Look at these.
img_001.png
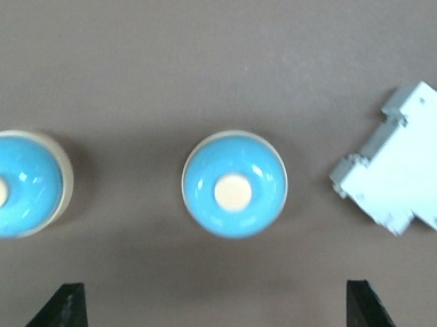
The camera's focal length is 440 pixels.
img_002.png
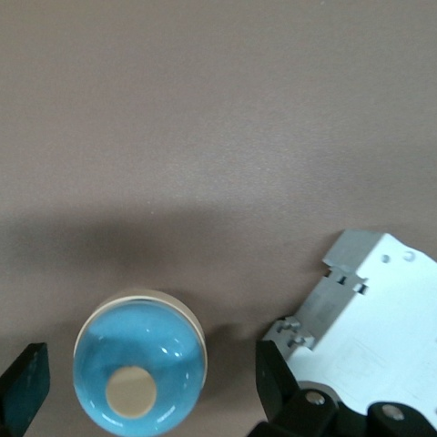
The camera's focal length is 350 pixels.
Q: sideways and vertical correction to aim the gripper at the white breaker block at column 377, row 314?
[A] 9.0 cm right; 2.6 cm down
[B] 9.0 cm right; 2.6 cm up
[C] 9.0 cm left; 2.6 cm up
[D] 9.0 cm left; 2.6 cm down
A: B
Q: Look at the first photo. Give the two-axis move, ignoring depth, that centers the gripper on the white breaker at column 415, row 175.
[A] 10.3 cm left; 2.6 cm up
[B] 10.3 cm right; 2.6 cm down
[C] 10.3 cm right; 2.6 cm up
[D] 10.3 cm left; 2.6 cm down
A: C
